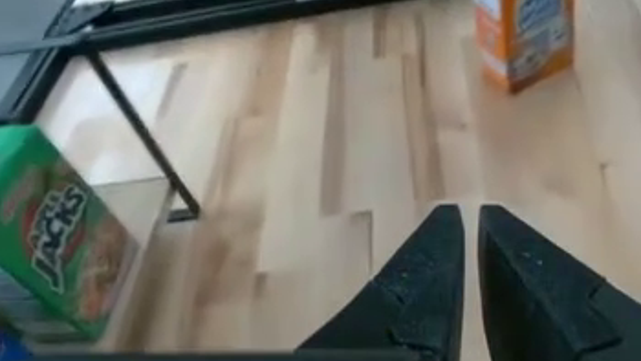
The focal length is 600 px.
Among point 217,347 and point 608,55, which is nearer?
point 217,347

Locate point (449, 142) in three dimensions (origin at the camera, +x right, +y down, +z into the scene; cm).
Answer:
(10.8, -3.2, 48.3)

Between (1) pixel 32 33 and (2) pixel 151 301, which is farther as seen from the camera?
(1) pixel 32 33

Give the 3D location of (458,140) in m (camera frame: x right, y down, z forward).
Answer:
(0.115, -0.033, 0.481)

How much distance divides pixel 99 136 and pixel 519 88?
402mm

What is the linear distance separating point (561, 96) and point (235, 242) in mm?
294

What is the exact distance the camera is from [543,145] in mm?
454

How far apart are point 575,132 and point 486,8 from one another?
4.88 inches

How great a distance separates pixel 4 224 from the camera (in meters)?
0.339

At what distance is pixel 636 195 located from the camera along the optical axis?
15.75 inches

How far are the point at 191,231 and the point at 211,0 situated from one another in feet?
1.062

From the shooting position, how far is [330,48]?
608 millimetres

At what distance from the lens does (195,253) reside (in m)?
0.484

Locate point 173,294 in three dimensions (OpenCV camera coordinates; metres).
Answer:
(-0.104, 0.081, 0.463)

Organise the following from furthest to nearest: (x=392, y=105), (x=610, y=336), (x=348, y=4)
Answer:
(x=348, y=4)
(x=392, y=105)
(x=610, y=336)

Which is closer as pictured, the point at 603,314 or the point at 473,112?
the point at 603,314

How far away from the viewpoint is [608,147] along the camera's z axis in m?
0.434

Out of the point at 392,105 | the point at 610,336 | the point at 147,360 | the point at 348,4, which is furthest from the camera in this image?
the point at 348,4

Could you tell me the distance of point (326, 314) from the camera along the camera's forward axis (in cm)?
41.5

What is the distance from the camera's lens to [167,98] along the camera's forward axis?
2.051ft

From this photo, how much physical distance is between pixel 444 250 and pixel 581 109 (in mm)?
437

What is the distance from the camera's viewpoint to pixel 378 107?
53.4 cm

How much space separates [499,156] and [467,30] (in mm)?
173
